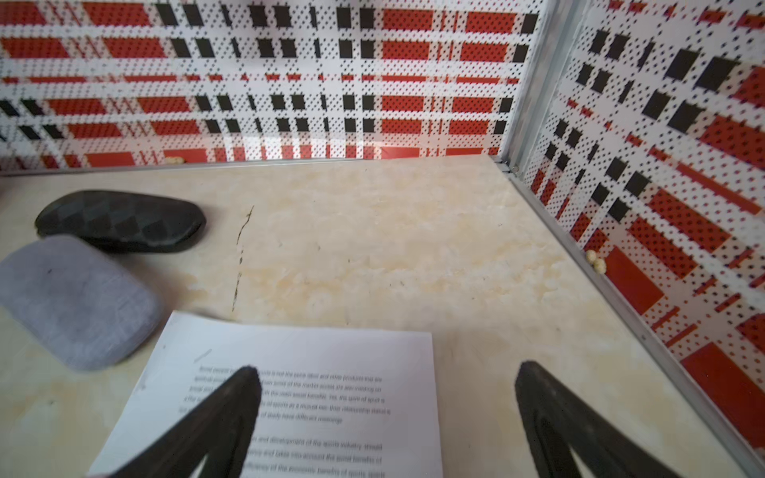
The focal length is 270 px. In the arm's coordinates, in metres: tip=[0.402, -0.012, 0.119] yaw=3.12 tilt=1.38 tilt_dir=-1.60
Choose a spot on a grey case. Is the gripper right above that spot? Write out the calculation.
Grey case: at (73, 296)
Going straight down, the gripper lands: below the picture
Gap right in the picture ~ -0.241 m
Gap up in the picture ~ 0.089 m
Picture right, in the arm's axes = (cos(yaw), sin(yaw)) = (cos(3.12), sin(3.12)) = (-1.000, 0.022)
Picture up, in the arm's axes = (-sin(yaw), cos(yaw)) = (-0.022, -1.000)
Move = gap right * picture right + gap up * picture up = -0.241 * (-1.000, 0.022) + 0.089 * (-0.022, -1.000) = (0.239, -0.094) m
Goal = tip + move = (0.402, -0.012) + (0.239, -0.094) = (0.641, -0.106) m
Distance to move = sqrt(0.239**2 + (-0.094)**2) = 0.257 m
Lined up (within 0.02 m)? 0.257 >= 0.02, so no
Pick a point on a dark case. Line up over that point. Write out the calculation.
Dark case: at (118, 221)
Going straight down, the gripper lands: below the picture
Gap right in the picture ~ -0.270 m
Gap up in the picture ~ 0.173 m
Picture right, in the arm's axes = (cos(yaw), sin(yaw)) = (cos(3.12), sin(3.12)) = (-1.000, 0.022)
Picture up, in the arm's axes = (-sin(yaw), cos(yaw)) = (-0.022, -1.000)
Move = gap right * picture right + gap up * picture up = -0.270 * (-1.000, 0.022) + 0.173 * (-0.022, -1.000) = (0.266, -0.179) m
Goal = tip + move = (0.402, -0.012) + (0.266, -0.179) = (0.668, -0.191) m
Distance to move = sqrt(0.266**2 + (-0.179)**2) = 0.321 m
Lined up before moving (within 0.02 m)? 0.321 >= 0.02, so no
